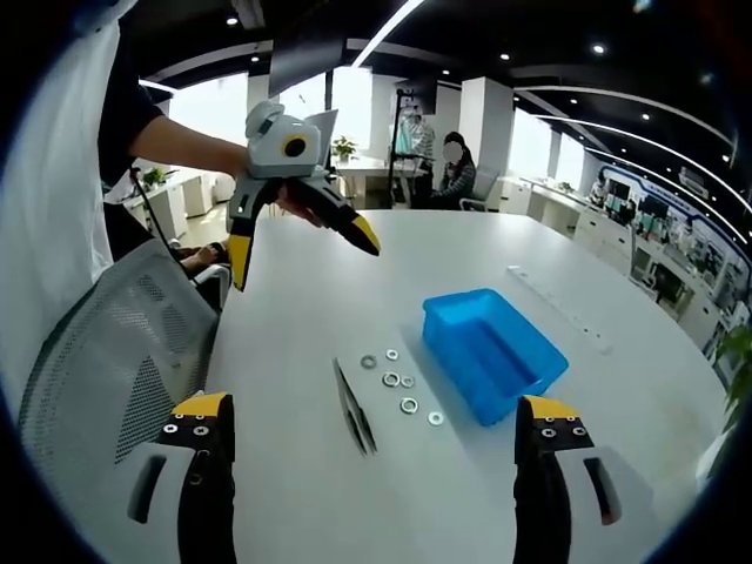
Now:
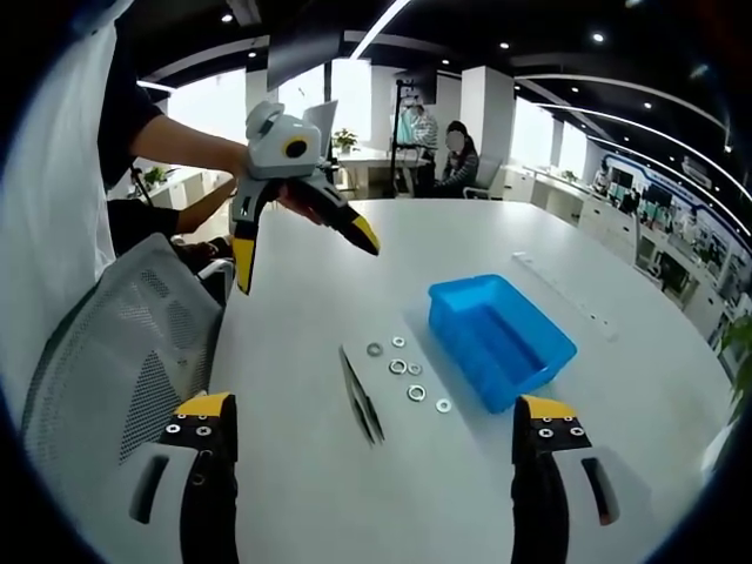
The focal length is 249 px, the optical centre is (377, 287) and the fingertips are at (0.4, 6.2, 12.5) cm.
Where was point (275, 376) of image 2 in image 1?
[270, 385]
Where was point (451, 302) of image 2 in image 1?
[445, 316]
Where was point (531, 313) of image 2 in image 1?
[524, 327]
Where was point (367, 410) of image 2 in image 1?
[360, 421]
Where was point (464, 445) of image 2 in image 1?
[456, 457]
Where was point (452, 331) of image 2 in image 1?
[446, 345]
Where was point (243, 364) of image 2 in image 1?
[239, 373]
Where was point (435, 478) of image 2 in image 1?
[426, 489]
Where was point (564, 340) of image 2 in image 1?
[556, 354]
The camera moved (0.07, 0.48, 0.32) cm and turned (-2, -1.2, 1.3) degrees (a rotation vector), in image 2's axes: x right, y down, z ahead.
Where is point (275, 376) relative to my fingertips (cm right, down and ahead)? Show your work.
Same point in image 1: (270, 385)
Lens distortion: too large to triangulate
Estimated depth ≈ 24.0 cm
Right of the camera ≈ -10.9 cm
Down from the camera ≈ 9.5 cm
From the fingertips = (right, down, depth) − fingertips = (-10.9, 9.5, 24.0) − (0.4, 6.2, 12.5) = (-11.3, 3.3, 11.5) cm
Between the fingers? no
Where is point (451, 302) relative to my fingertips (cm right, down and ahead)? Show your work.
Same point in image 1: (445, 316)
Lens distortion: small
With the camera's turn undone = (445, 316) rotated by (2, 1.2, -1.3) degrees = (451, 306)
Shift in y = 306 − 302 = 4 px, too small to triangulate
Estimated depth ≈ 31.7 cm
Right of the camera ≈ 9.8 cm
Down from the camera ≈ 1.9 cm
From the fingertips = (right, down, depth) − fingertips = (9.8, 1.9, 31.7) − (0.4, 6.2, 12.5) = (9.4, -4.3, 19.2) cm
Between the fingers? no
